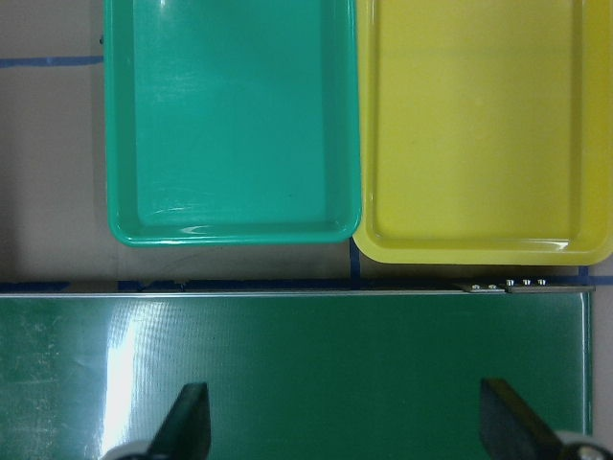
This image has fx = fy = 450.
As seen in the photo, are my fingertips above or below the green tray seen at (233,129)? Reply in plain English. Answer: The fingertips appear below the green tray seen at (233,129) in the photo.
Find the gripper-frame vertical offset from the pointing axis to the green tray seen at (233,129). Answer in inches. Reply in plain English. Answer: The TCP, moving up or down in the gripper's own frame to center on the green tray seen at (233,129), needs to go 5 in up.
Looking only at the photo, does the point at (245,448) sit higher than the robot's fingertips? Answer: No.
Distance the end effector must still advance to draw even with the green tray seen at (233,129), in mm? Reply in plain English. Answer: The gripper's remaining advance to be level with the green tray seen at (233,129) is 310 mm.
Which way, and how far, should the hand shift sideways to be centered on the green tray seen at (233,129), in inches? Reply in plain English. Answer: Compared with the fingertips, the green tray seen at (233,129) sits off to the side by 4 in left.
